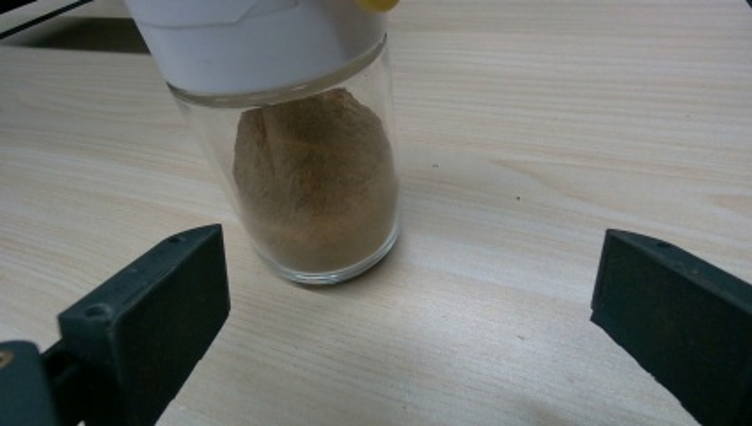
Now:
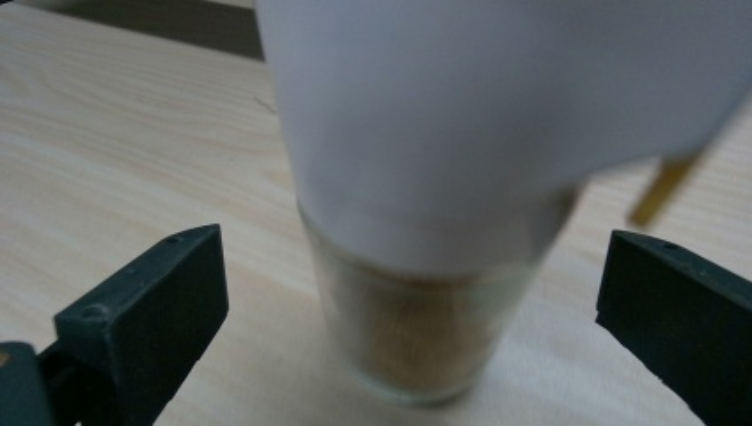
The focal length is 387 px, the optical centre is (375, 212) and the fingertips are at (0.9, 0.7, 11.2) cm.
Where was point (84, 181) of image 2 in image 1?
[54, 172]
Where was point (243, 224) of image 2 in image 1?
[190, 181]
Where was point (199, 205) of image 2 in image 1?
[153, 172]
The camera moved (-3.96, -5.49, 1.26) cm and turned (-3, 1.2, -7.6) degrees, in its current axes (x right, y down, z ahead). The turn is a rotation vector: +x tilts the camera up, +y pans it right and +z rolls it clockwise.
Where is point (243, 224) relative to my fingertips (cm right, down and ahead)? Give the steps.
Match in image 1: (190, 181)
Lens distortion: small
Corrected for the turn = (190, 181) rotated by (3, -1.2, 7.6) degrees = (186, 135)
Parallax in y = 135 - 224 = -89 px
Pixels from centre = 135 - 212 = -77 px
Depth = (focal length * move down - pixels from centre * move ahead) / parallax = (387 * (-5.49) - (-77) * 1.26) / (-89) = (-2124.63 - (-97.02)) / (-89) = -2027.61 / (-89) = 22.8 cm
Right of the camera = (x - centre x) * depth / focal length = (243 - 375) * 22.8 / 387 = -7.8 cm
Down from the camera = (y - centre y) * depth / focal length = (224 - 212) * 22.8 / 387 = 0.7 cm
From the fingertips = (right, down, depth) - fingertips = (-7.8, 0.7, 22.8) - (0.9, 0.7, 11.2) = (-8.7, 0.0, 11.6) cm
Is that point where the fingertips would close? no
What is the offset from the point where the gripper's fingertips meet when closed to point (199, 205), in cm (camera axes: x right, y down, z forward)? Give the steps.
Match in image 1: (153, 172)
Lens distortion: small
Corrected for the turn = (153, 172) rotated by (3, -1.2, 7.6) degrees = (149, 121)
Parallax in y = 121 - 205 = -84 px
Pixels from centre = 121 - 212 = -91 px
Depth = (focal length * move down - pixels from centre * move ahead) / parallax = (387 * (-5.49) - (-91) * 1.26) / (-84) = (-2124.63 - (-114.66)) / (-84) = -2009.97 / (-84) = 23.9 cm
Right of the camera = (x - centre x) * depth / focal length = (199 - 375) * 23.9 / 387 = -10.9 cm
Down from the camera = (y - centre y) * depth / focal length = (205 - 212) * 23.9 / 387 = -0.4 cm
From the fingertips = (right, down, depth) - fingertips = (-10.9, -0.4, 23.9) - (0.9, 0.7, 11.2) = (-11.8, -1.1, 12.7) cm
Is that point where the fingertips would close? no
